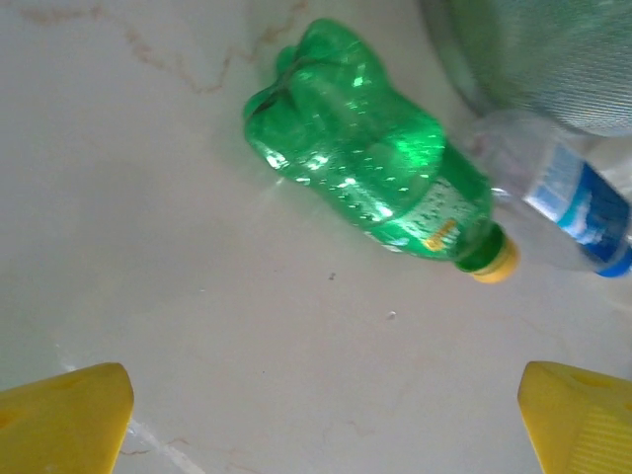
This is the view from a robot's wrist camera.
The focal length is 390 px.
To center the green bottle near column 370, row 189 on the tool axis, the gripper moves 1.9 cm to the right and 2.3 cm up.
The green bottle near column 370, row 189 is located 8.2 cm from the end effector's fingertips.
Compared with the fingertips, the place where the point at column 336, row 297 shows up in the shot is higher.
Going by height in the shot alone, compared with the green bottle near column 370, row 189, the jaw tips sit lower.
